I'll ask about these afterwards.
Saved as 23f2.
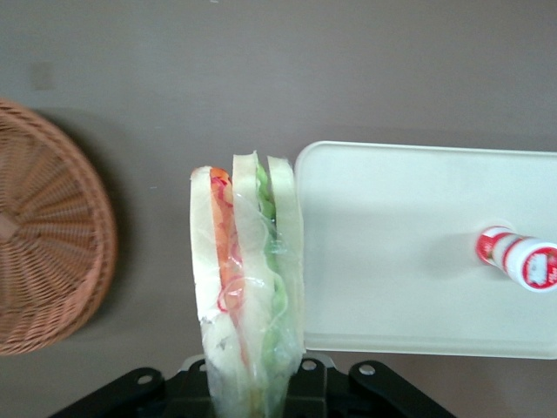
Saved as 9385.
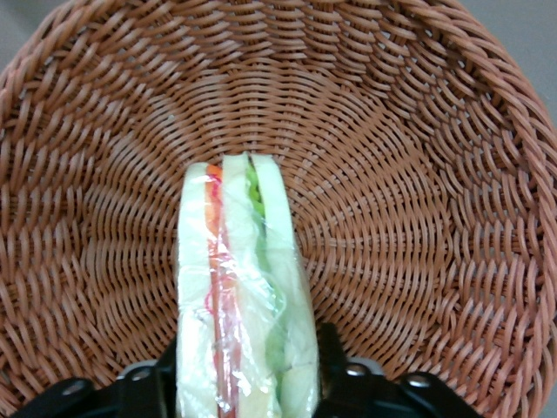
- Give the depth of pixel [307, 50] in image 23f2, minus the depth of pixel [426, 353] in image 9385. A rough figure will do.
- 19 centimetres
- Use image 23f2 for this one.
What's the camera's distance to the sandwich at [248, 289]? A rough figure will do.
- 10 centimetres
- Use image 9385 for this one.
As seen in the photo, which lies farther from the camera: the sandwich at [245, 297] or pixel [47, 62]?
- pixel [47, 62]
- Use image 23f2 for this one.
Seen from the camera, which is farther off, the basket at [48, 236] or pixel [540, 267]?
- the basket at [48, 236]
